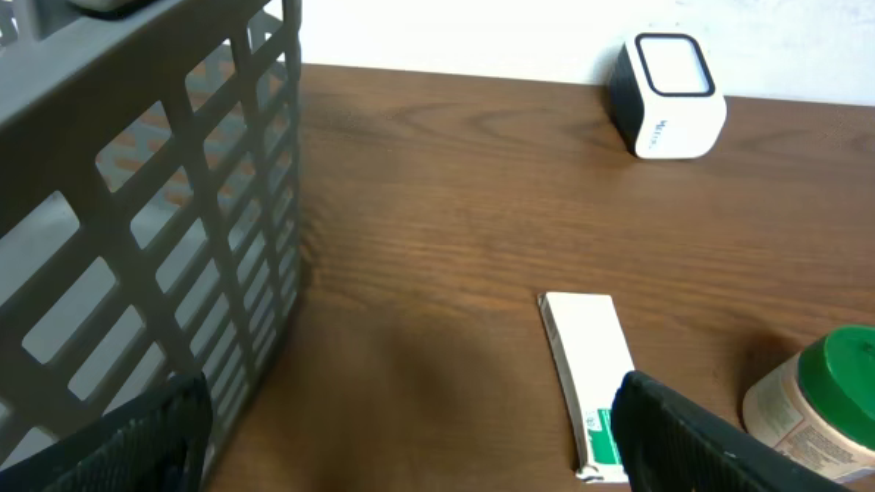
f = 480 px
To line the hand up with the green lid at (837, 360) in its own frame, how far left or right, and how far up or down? 9.2 inches to the right, then 4.2 inches down
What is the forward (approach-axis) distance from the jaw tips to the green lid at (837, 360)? 5.1 inches
